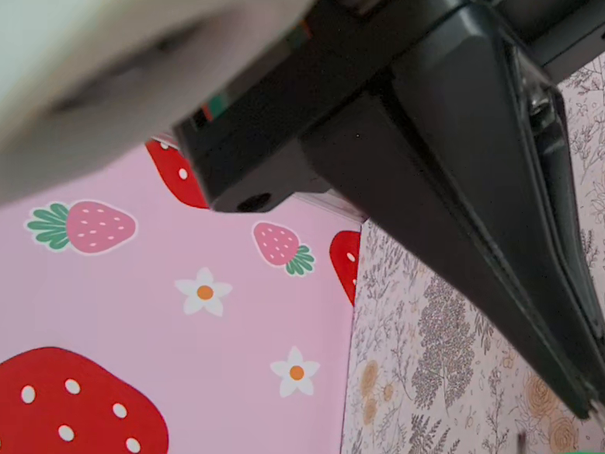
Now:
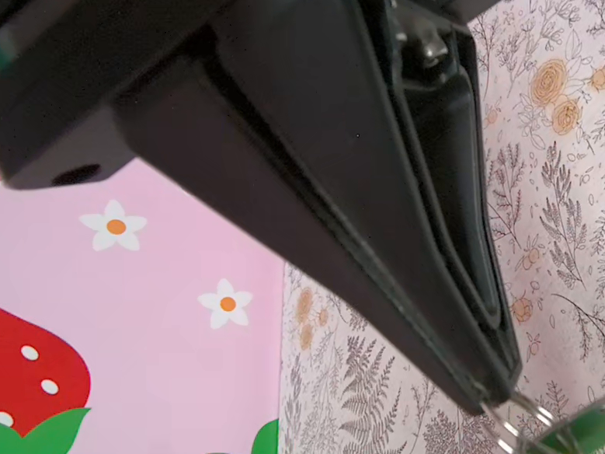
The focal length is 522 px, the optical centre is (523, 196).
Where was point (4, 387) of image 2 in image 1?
[94, 443]
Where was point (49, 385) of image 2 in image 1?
[132, 444]
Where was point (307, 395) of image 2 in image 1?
out of view
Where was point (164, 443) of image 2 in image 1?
out of view
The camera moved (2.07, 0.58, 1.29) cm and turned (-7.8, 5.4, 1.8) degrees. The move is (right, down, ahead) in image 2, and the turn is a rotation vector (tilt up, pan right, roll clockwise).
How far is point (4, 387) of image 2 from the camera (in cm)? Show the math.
Match in image 1: (94, 443)
Lens distortion: small, but non-square pixels can throw off triangulation
Depth ≈ 48.3 cm
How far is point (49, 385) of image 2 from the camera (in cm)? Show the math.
Match in image 1: (132, 444)
Lens distortion: small, but non-square pixels can throw off triangulation
Depth ≈ 50.6 cm
